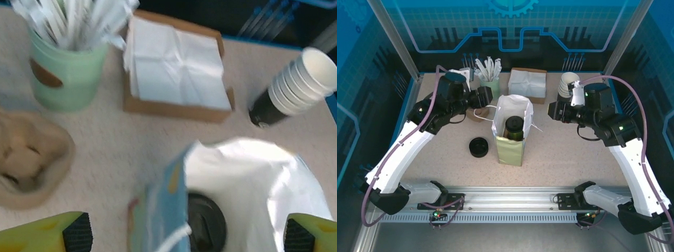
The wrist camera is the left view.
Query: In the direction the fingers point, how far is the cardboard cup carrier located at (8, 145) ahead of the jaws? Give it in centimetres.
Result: Roughly 23.9 cm ahead of the tips.
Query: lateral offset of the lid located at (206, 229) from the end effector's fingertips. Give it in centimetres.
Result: For the lid located at (206, 229): 2.5 cm to the right.
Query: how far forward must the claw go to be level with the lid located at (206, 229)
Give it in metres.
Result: I'd say 0.176 m.
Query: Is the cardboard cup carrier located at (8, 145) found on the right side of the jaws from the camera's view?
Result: nope
